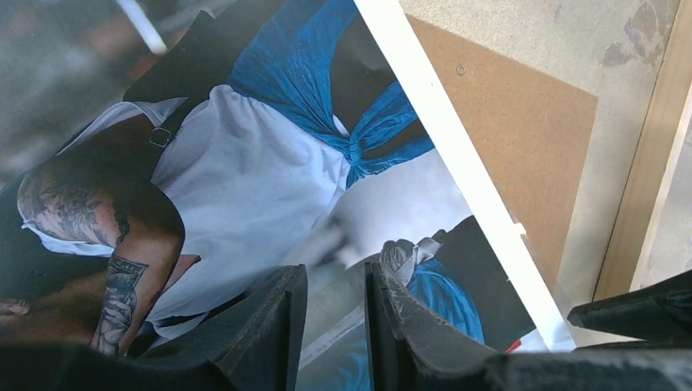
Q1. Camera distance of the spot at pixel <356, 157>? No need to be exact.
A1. It's about 0.15 metres away.

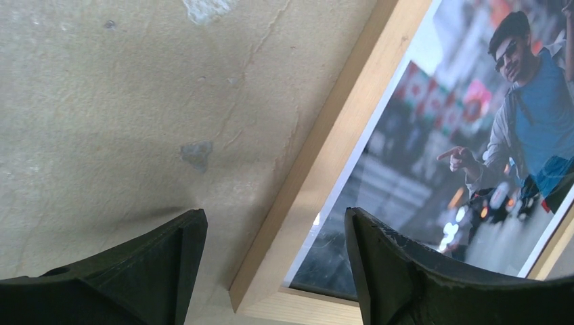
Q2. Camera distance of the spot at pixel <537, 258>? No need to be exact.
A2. It's about 0.33 metres away.

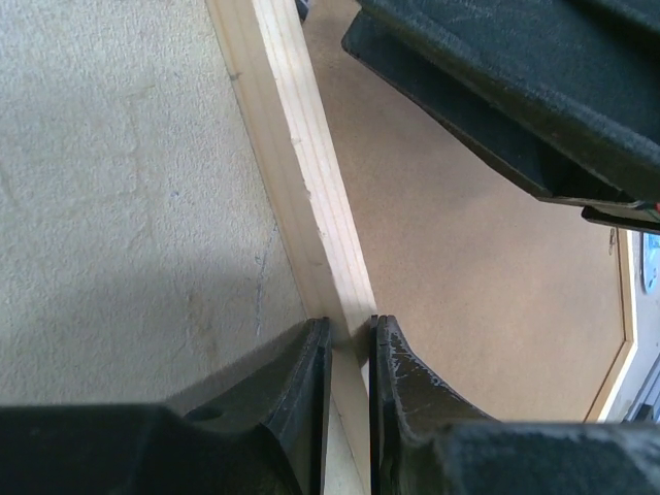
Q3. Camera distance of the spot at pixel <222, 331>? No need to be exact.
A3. It's about 0.13 metres away.

